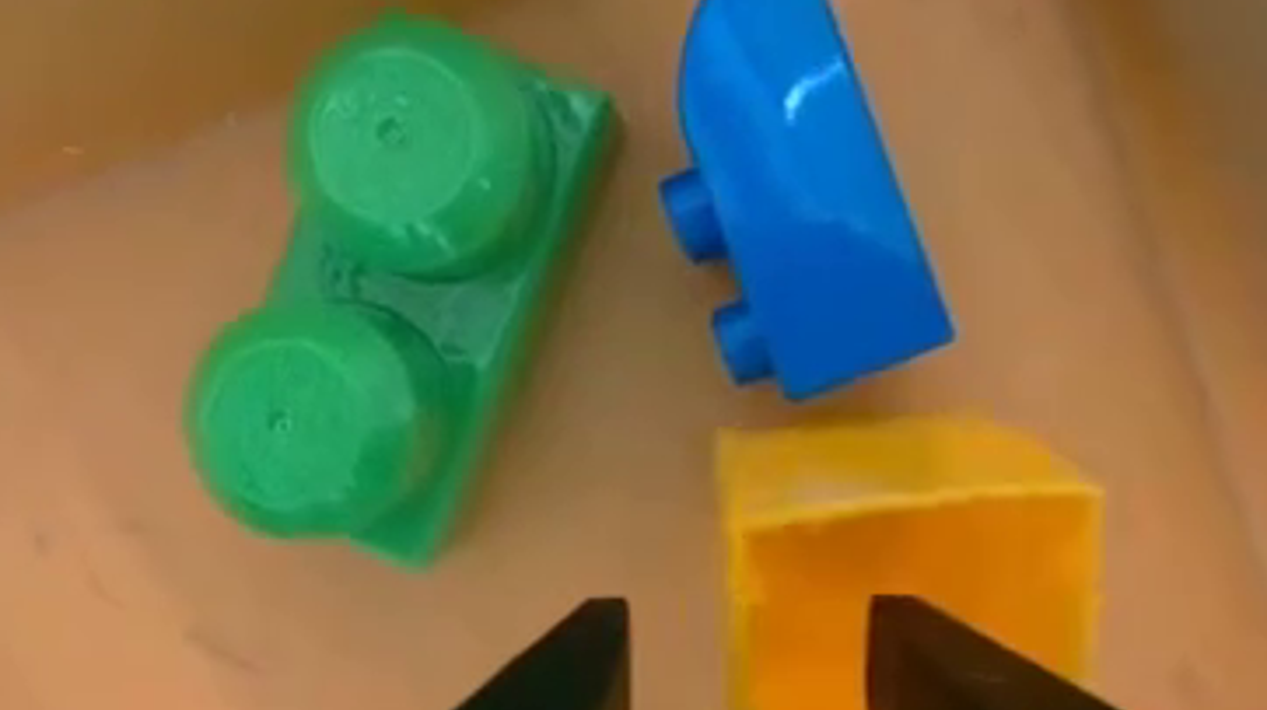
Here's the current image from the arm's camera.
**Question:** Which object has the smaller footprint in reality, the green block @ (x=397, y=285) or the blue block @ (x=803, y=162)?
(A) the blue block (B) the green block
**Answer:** (A)

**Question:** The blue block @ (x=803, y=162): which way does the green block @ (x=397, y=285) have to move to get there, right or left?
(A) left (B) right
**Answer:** (B)

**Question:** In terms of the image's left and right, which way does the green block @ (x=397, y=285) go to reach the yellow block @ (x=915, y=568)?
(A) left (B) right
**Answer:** (B)

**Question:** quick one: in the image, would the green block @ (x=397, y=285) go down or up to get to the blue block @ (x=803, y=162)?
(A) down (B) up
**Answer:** (B)

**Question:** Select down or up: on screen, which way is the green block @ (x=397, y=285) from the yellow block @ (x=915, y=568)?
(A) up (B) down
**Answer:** (A)

